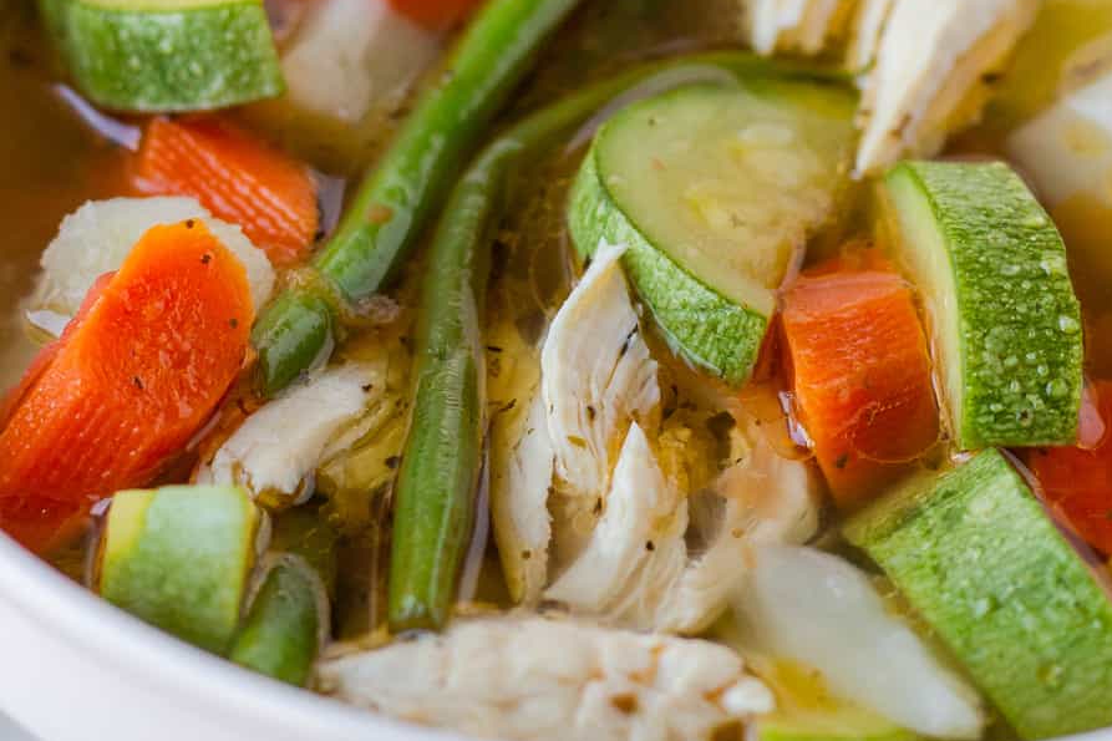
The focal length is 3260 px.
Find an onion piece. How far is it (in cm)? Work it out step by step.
Position in the image: (852, 643)
Edge pixels: (752, 573), (981, 732)
Apparent size = √((981 − 752)² + (732 − 573)²) = 279 px
Real size ≈ 2.5 cm
Distance = focal length × real size ÷ apparent size = 3260 × 2.5 ÷ 279 = 29.2 cm
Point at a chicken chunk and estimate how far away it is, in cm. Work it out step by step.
Position in the image: (557, 686)
Edge pixels: (321, 670), (772, 703)
Apparent size = √((772 − 321)² + (703 − 670)²) = 452 px
Real size ≈ 3.9 cm
Distance = focal length × real size ÷ apparent size = 3260 × 3.9 ÷ 452 = 28.1 cm
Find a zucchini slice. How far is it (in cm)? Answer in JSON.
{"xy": [1017, 600], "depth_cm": 28.7}
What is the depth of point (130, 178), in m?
0.342
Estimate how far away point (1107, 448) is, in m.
0.317
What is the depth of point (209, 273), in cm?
31.2
